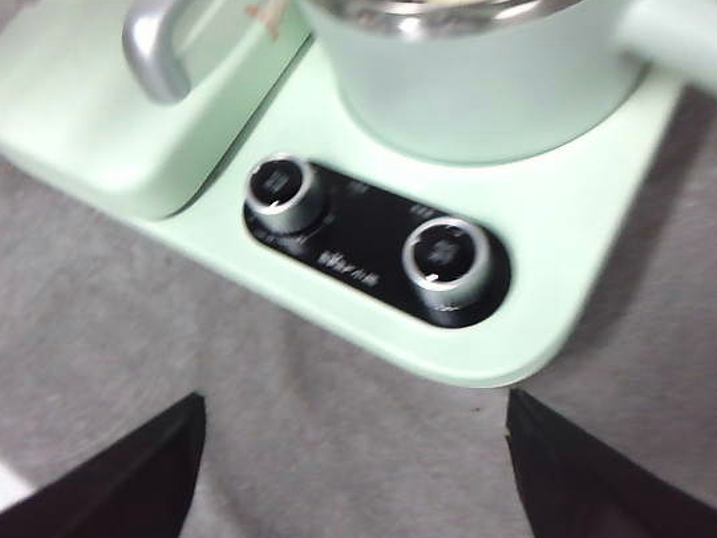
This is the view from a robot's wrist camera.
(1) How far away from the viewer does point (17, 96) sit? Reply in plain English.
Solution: Roughly 32.4 cm from the viewpoint.
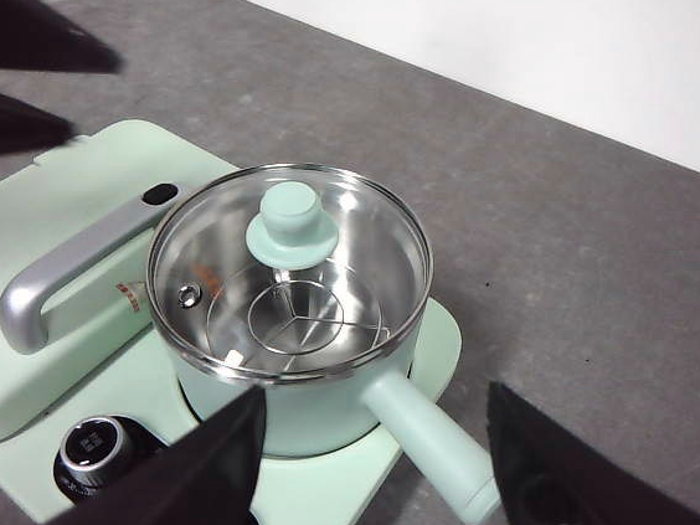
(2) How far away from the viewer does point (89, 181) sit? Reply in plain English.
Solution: Roughly 43.8 cm from the viewpoint.
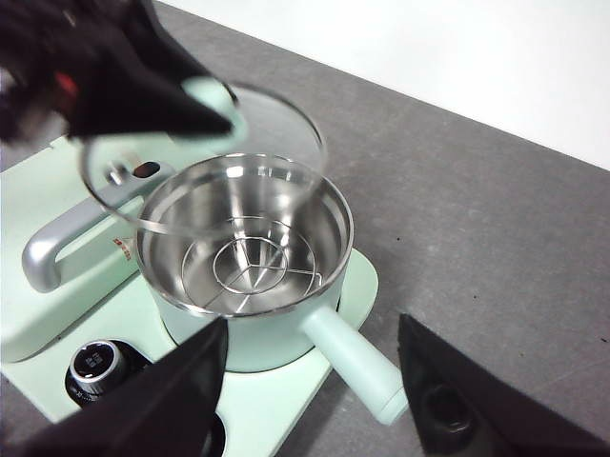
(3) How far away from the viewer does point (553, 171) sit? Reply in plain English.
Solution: Roughly 60.7 cm from the viewpoint.
